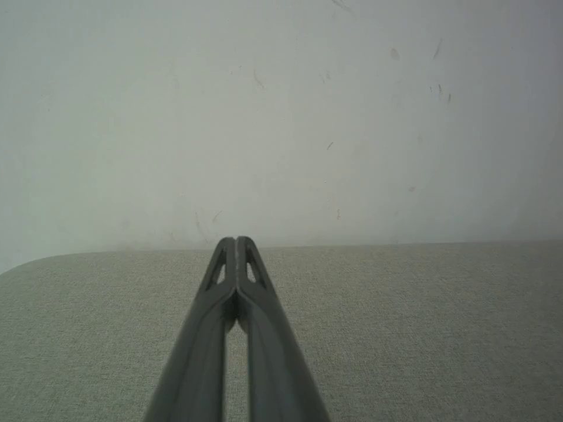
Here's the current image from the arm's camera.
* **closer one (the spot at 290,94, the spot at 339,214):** The spot at 290,94
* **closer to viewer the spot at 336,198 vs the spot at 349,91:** The spot at 349,91
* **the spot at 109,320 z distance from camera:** 29.3 centimetres
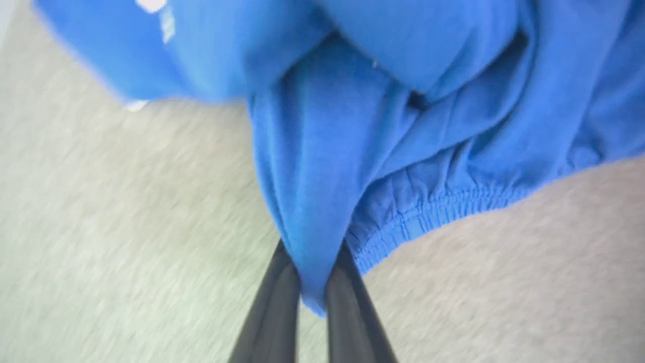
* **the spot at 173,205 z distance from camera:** 13.1 centimetres
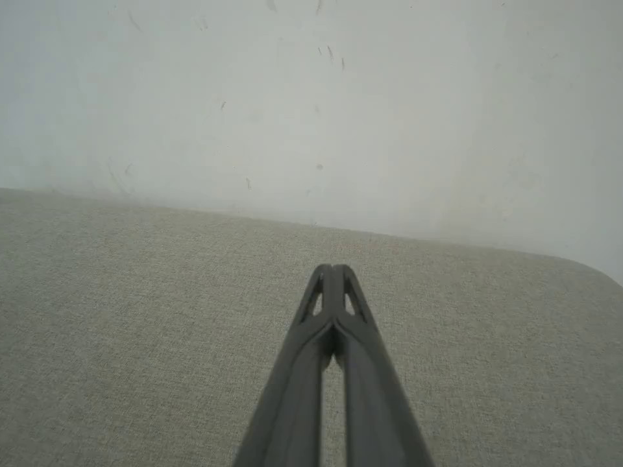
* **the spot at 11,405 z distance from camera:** 22.6 centimetres
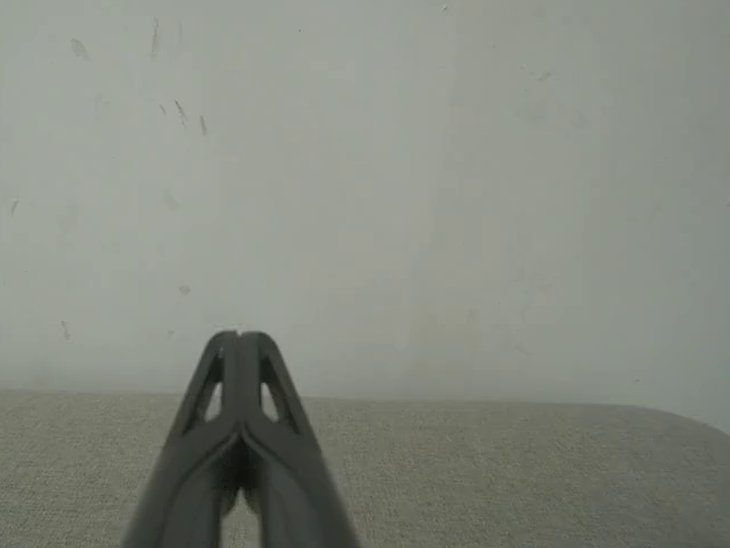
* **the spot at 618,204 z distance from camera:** 52.2 centimetres
